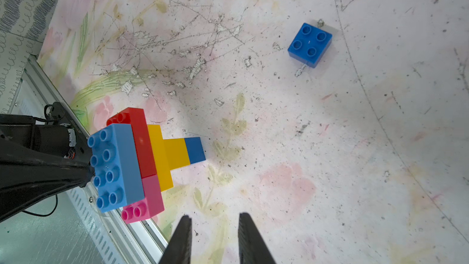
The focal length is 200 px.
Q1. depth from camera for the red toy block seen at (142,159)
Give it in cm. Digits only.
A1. 18.8

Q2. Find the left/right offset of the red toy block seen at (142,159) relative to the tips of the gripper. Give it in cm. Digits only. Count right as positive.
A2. -6.6

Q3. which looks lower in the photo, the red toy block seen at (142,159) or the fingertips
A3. the fingertips

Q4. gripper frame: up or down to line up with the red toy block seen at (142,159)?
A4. down

